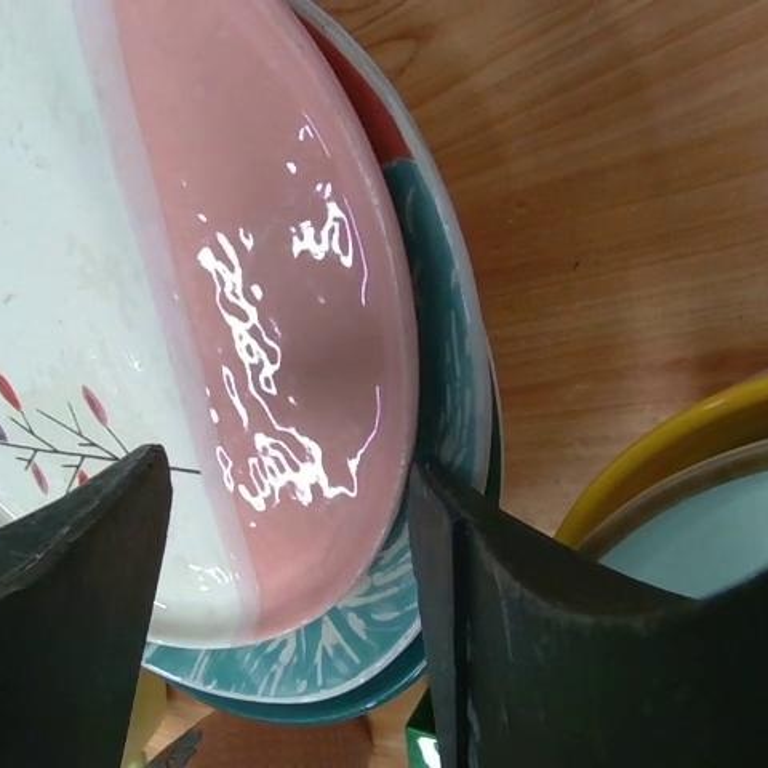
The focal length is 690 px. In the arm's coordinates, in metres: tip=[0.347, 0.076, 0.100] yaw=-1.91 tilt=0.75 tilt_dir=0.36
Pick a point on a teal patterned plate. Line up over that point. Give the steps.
Teal patterned plate: at (450, 384)
Where the gripper would land: (288, 460)
Offset right in the picture ≈ 0.035 m
Offset up in the picture ≈ 0.023 m
Picture right, in the arm's axes = (cos(yaw), sin(yaw)) = (cos(-1.91), sin(-1.91)) = (-0.333, -0.943)
Picture up, in the arm's axes = (-sin(yaw), cos(yaw)) = (0.943, -0.333)
Move = offset right × picture right + offset up × picture up = 0.035 × (-0.333, -0.943) + 0.023 × (0.943, -0.333) = (0.010, -0.041) m
Target = tip + move = (0.347, 0.076) + (0.010, -0.041) = (0.357, 0.035) m
Distance to move = √(0.010² + (-0.041)²) = 0.042 m
Lined up already (within 0.02 m)? 0.042 ≥ 0.02, so no
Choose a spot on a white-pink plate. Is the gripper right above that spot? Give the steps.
White-pink plate: at (90, 272)
Where the gripper would land: (288, 460)
Offset right in the picture ≈ -0.060 m
Offset up in the picture ≈ 0.036 m
Picture right, in the arm's axes = (cos(yaw), sin(yaw)) = (cos(-1.91), sin(-1.91)) = (-0.333, -0.943)
Picture up, in the arm's axes = (-sin(yaw), cos(yaw)) = (0.943, -0.333)
Move = offset right × picture right + offset up × picture up = -0.060 × (-0.333, -0.943) + 0.036 × (0.943, -0.333) = (0.054, 0.045) m
Target = tip + move = (0.347, 0.076) + (0.054, 0.045) = (0.401, 0.121) m
Distance to move = √(0.054² + 0.045²) = 0.070 m
Lined up (within 0.02 m)? 0.070 ≥ 0.02, so no
